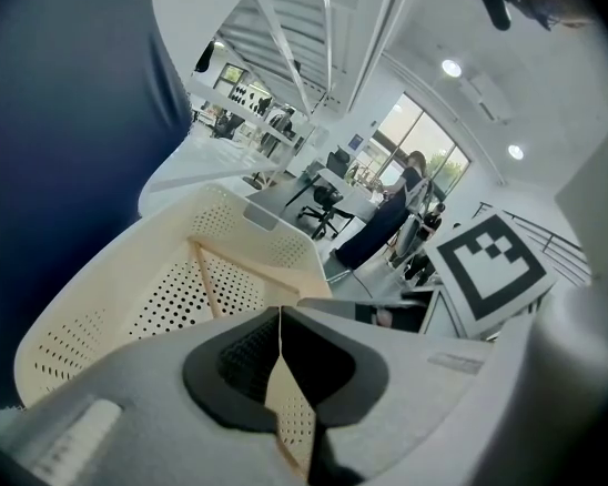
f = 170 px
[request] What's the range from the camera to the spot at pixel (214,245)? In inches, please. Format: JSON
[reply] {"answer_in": 12.0}
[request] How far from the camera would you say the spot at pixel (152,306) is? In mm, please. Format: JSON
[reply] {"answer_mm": 174}
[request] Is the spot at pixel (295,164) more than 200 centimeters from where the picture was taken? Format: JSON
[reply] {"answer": true}
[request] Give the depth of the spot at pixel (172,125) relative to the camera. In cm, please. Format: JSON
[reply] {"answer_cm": 17.7}
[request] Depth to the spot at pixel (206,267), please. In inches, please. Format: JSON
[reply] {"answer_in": 11.3}
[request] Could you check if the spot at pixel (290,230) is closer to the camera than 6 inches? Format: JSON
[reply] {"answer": false}
